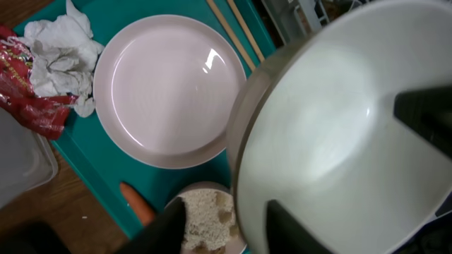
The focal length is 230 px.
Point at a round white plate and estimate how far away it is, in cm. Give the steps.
Location: (170, 78)
Edge pixels: (143, 162), (188, 18)
Apparent span = sqrt((188 - 143)**2 + (162 - 18)**2) = 151 px
Actual span ~ 18.7 cm
Distance = focal length * actual span / apparent span = 230 * 18.7 / 151 = 28.5 cm
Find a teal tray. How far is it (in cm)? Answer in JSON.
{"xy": [104, 166], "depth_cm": 31.5}
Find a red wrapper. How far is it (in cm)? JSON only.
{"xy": [39, 113], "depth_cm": 26.1}
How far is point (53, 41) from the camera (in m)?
0.255
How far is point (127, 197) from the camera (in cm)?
31.3
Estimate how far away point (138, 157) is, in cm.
29.6
